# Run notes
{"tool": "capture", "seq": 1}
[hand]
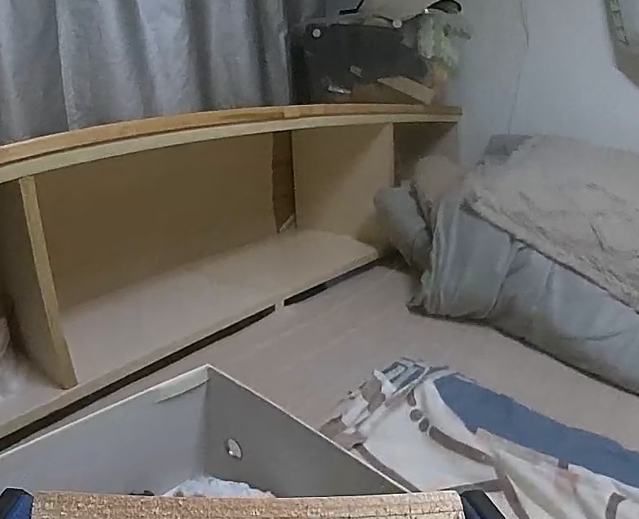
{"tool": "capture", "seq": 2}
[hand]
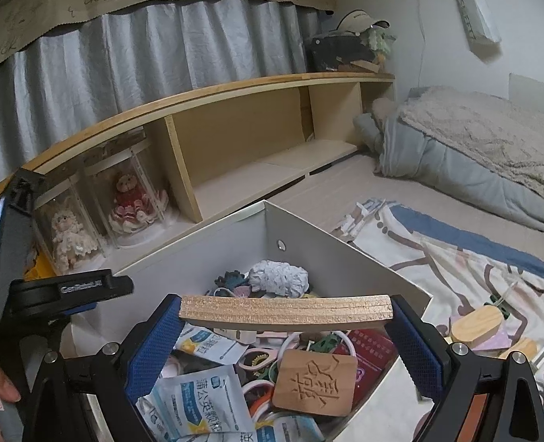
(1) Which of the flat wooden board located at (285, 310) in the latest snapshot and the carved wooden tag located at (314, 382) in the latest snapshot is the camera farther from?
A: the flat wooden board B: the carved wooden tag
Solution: B
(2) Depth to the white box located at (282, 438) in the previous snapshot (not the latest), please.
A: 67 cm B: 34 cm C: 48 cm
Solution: B
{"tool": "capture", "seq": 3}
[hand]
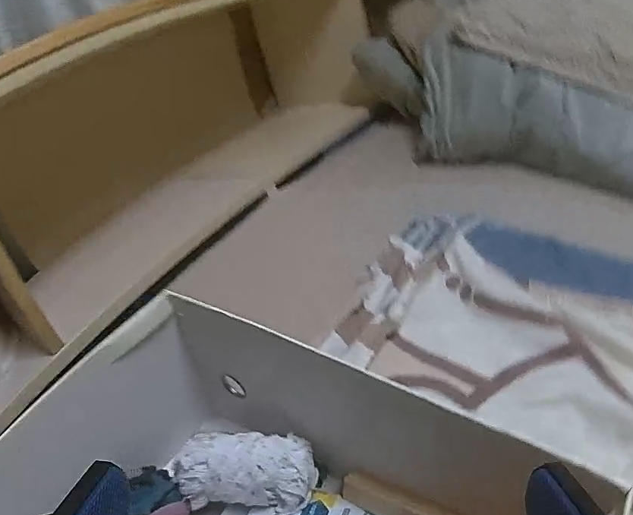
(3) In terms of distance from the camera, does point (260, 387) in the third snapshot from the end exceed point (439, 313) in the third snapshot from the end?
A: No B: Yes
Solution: A
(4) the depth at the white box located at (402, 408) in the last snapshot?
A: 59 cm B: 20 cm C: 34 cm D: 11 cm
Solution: B
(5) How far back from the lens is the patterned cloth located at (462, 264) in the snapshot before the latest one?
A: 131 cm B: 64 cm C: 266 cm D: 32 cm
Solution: D
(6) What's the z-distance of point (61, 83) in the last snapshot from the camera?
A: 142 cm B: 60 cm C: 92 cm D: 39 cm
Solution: B
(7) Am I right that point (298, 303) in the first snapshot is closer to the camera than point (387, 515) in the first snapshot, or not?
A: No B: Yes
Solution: A
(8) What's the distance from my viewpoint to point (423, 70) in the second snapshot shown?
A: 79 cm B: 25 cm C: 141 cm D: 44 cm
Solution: A
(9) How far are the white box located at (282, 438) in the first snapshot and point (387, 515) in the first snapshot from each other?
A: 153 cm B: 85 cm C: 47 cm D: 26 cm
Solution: D
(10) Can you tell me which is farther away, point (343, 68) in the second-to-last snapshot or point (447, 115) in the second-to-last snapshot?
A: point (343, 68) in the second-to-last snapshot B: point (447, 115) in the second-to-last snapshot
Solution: A
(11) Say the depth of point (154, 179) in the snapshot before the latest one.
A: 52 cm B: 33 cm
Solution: A
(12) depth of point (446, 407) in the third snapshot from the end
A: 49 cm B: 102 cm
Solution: A
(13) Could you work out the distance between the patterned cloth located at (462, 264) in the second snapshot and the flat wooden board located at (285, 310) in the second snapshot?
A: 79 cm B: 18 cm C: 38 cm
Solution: C
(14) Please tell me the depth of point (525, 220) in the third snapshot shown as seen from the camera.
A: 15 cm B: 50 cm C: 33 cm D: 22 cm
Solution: B
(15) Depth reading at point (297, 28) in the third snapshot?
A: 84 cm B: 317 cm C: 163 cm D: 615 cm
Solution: A
